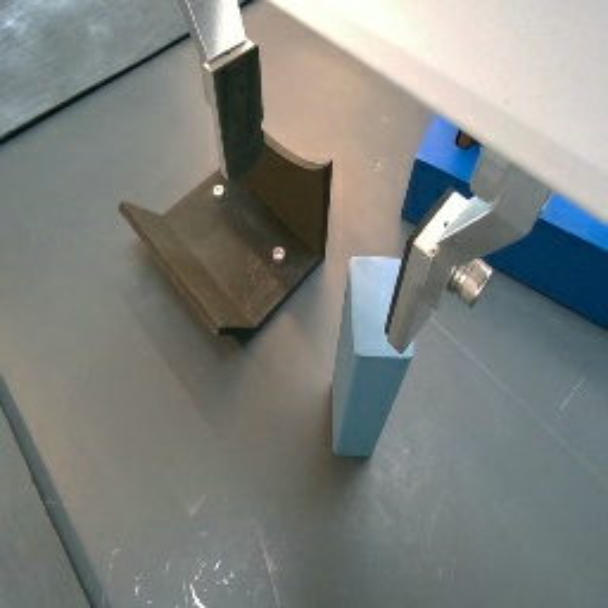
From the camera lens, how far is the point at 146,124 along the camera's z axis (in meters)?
0.379

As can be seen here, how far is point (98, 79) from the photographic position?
40.5 centimetres

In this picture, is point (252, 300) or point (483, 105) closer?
point (483, 105)

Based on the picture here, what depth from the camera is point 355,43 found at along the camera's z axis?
3.16 inches

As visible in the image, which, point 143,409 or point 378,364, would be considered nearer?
point 378,364

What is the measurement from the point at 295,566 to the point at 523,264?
0.767ft

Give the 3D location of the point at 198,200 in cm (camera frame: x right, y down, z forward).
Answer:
(-8.6, -6.8, 32.2)

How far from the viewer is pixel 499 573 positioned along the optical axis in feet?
0.682

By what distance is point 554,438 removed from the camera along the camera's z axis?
0.241 metres

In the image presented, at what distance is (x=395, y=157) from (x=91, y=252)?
0.281 meters

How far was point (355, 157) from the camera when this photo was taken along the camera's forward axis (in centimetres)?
35.8

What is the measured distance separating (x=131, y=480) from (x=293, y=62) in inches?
14.43

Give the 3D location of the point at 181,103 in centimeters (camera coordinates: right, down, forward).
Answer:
(-12.3, -16.1, 39.4)

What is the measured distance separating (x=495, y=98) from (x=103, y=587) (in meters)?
0.248

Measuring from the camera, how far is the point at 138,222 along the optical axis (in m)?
0.270

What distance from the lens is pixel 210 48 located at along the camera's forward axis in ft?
0.483

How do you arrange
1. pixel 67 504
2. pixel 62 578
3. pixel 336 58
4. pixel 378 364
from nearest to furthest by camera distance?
pixel 378 364 → pixel 62 578 → pixel 67 504 → pixel 336 58

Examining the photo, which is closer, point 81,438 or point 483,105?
point 483,105

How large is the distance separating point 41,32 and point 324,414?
40.5 centimetres

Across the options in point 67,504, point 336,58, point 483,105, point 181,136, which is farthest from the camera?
point 336,58

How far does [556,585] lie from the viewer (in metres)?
0.206

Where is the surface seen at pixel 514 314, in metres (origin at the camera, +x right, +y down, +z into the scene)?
(0.166, 0.006, 0.282)

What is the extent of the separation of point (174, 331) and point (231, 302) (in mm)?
46
